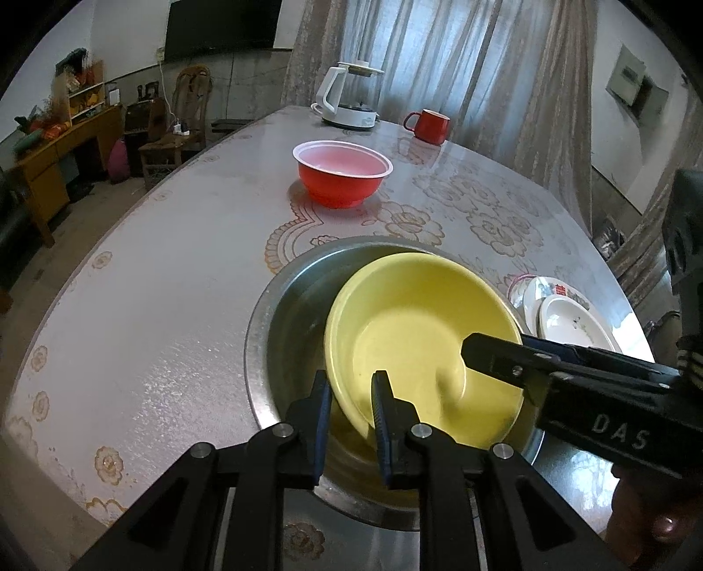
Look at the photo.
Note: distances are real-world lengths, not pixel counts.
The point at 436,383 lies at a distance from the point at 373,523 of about 4 inches.
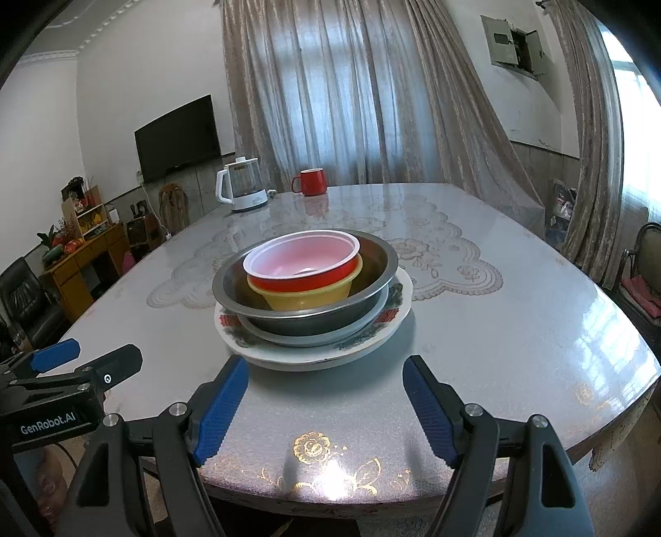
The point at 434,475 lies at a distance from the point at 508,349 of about 6 inches.
